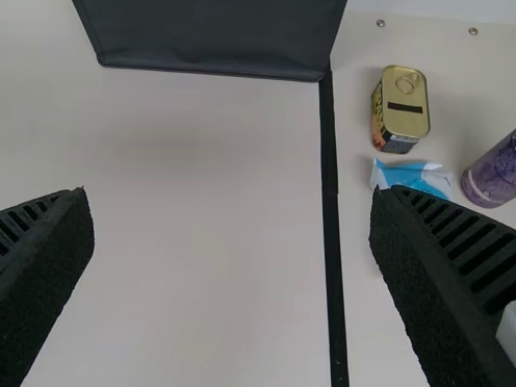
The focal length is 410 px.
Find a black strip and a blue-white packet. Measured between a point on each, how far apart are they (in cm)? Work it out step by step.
Black strip: at (328, 133), depth ≈ 50.7 cm
Blue-white packet: at (424, 177), depth ≈ 43.7 cm
Gap across the image ≈ 10.7 cm
Depth gap = 50.7 - 43.7 = 7.0 cm
Distance = √(gap across the image² + depth gap²) = √(10.7² + 7.0²) = 12.8 cm
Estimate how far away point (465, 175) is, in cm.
48.4
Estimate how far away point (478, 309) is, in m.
0.07
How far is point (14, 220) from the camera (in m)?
0.09
